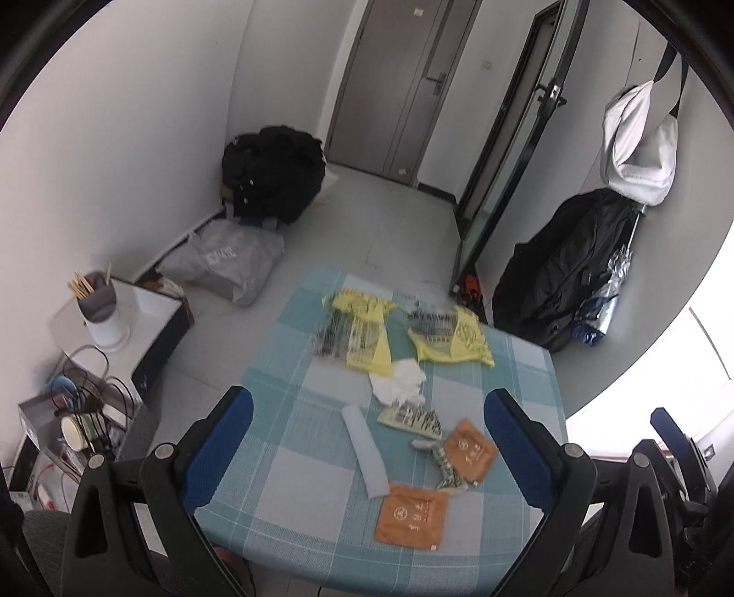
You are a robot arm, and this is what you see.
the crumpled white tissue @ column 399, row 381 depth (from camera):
30.6 cm
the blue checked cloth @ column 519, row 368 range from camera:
39.0 cm
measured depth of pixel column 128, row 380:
45.9 cm
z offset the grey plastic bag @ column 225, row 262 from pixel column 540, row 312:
27.9 cm
